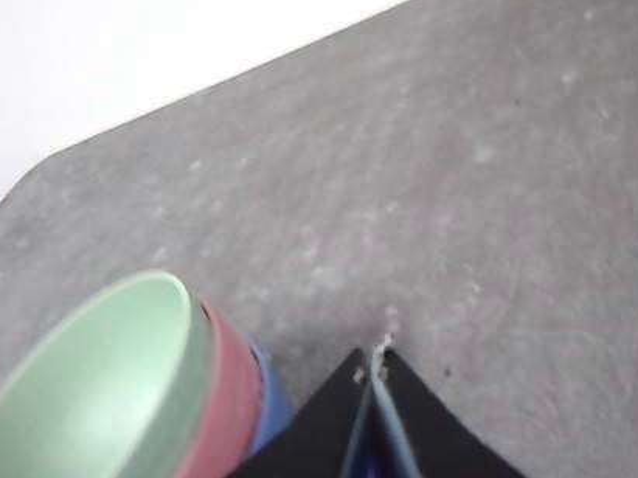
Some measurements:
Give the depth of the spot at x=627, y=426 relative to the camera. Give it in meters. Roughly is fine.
0.29

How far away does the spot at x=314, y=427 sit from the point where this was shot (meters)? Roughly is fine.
0.10

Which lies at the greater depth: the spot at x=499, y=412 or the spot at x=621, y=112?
spot at x=621, y=112

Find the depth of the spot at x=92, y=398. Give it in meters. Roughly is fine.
0.39

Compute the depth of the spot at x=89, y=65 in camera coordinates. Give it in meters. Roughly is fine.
0.94

